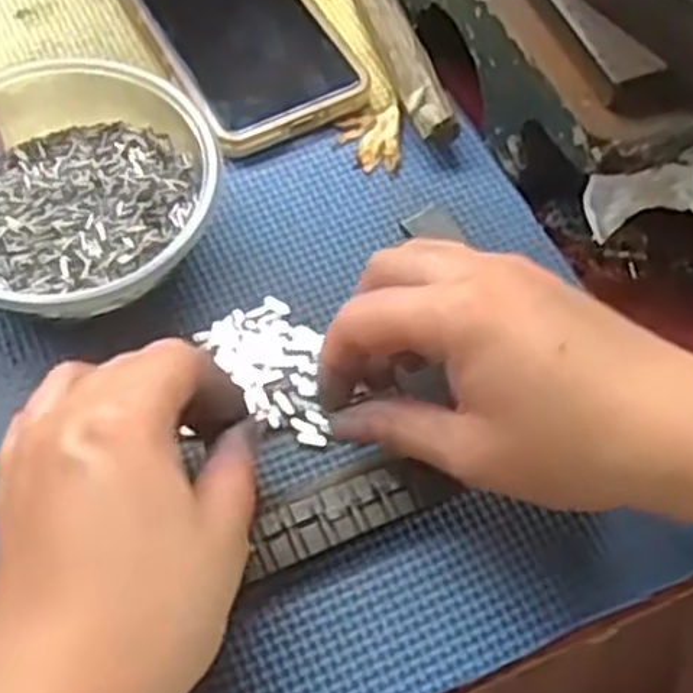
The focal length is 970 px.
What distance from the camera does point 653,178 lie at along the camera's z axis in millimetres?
386

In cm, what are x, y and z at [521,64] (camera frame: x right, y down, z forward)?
(6.8, -11.0, 38.0)

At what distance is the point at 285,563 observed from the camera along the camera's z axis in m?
0.326

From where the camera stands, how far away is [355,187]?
418mm

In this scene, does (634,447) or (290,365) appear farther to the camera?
(290,365)

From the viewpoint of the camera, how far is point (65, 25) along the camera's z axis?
1.499 feet

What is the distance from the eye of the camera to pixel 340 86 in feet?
1.418

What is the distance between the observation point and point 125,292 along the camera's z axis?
0.357 m

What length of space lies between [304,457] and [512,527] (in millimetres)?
77

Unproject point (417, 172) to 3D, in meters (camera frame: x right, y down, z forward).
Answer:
(0.031, -0.075, 0.421)

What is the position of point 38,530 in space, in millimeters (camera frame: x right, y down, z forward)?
(-82, 49, 258)

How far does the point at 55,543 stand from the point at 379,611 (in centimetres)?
12.7

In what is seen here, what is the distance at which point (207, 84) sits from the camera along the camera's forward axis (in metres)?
0.430

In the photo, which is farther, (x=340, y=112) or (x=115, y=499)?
(x=340, y=112)

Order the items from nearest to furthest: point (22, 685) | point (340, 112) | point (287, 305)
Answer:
point (22, 685) → point (287, 305) → point (340, 112)

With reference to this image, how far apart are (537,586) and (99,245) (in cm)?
20.3

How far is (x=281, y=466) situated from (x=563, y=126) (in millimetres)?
166

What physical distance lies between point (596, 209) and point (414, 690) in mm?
199

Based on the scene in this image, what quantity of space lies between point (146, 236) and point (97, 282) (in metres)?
0.026

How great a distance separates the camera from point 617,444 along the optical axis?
0.284 metres

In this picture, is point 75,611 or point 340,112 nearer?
point 75,611

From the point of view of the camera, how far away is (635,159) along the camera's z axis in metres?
0.359

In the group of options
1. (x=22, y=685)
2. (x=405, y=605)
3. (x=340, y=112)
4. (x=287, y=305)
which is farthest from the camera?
(x=340, y=112)
